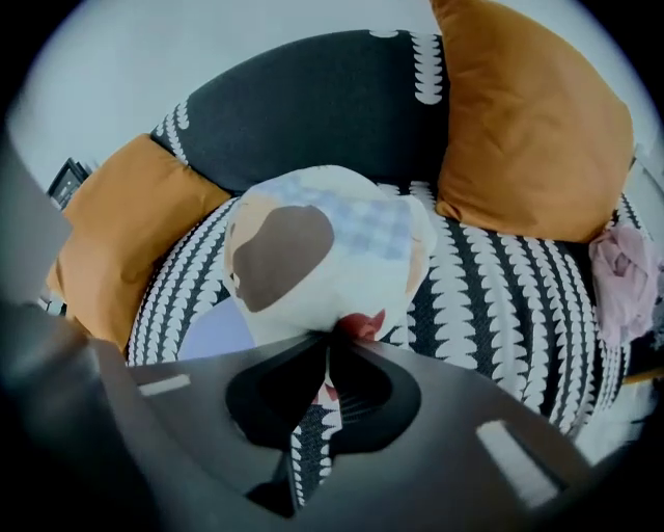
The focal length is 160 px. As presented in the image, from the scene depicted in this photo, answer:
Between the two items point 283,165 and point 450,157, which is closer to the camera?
point 450,157

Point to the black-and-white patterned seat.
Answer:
[498, 282]

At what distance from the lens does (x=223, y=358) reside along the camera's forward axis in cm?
6.2

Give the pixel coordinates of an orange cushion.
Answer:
(529, 115)

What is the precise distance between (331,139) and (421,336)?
1.130ft

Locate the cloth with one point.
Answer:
[323,250]

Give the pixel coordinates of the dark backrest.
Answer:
(312, 115)

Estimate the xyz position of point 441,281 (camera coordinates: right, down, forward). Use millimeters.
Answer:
(124, 20, 158)

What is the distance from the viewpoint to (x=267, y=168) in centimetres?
31.7

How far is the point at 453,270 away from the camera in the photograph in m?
0.162

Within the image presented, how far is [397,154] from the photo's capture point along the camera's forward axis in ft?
0.859

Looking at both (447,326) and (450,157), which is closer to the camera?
(447,326)

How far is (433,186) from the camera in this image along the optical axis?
285 millimetres

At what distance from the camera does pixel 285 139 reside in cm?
26.3

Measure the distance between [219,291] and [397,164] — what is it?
1.281 ft

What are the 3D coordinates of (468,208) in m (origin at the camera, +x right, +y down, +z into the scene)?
(0.214, -0.087, 0.195)

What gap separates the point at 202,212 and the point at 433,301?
500 mm

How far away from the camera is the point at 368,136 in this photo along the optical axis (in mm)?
244

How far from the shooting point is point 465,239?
0.187m

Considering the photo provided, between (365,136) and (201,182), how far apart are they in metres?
0.406
